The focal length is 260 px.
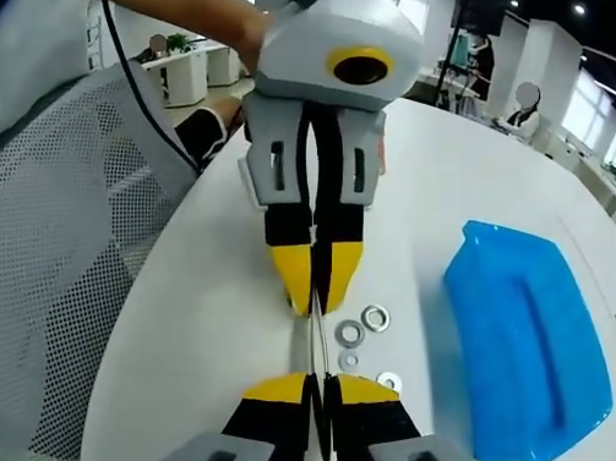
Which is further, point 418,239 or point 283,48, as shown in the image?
point 418,239

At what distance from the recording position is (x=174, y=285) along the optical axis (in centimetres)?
16.4

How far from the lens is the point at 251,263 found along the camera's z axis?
18.5 cm

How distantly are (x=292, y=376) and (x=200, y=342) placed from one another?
0.235ft

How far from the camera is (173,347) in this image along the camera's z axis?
0.13 meters

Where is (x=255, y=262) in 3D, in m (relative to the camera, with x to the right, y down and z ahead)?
(-0.039, 0.023, 0.187)

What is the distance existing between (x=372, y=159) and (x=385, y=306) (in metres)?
0.10

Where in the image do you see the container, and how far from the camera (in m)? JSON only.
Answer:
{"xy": [530, 345], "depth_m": 0.139}

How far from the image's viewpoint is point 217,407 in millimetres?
110

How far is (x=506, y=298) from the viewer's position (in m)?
0.17

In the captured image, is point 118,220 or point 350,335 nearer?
point 350,335

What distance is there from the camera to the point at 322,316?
0.516 feet

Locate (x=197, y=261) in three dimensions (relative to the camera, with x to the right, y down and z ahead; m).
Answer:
(-0.083, 0.021, 0.183)

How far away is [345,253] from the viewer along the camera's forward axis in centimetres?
15.0

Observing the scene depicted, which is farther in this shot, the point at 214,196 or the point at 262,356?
the point at 214,196

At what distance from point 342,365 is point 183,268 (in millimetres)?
131

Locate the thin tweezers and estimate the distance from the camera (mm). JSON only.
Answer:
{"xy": [311, 354], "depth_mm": 135}

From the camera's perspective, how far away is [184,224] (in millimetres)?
209

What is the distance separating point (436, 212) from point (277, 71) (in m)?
0.22
